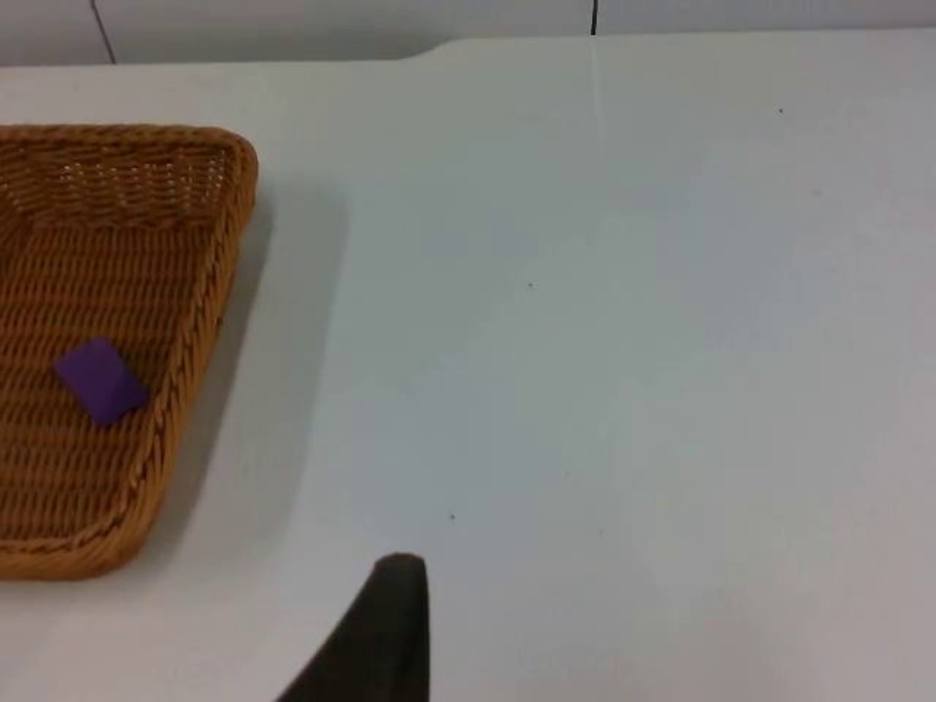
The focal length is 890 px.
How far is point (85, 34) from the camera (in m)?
0.749
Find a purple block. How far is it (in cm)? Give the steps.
Pixel: (95, 373)
Endpoints: (76, 348), (125, 413)
Span in the image = sqrt((125 - 76)^2 + (413 - 348)^2) = 81 px
Actual span ≈ 4.3 cm
Depth = focal length * actual span / span in the image = 890 * 4.3 / 81 = 47.2 cm
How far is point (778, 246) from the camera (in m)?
0.566
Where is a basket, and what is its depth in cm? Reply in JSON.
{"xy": [125, 218], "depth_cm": 58.4}
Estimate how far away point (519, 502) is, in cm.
45.0
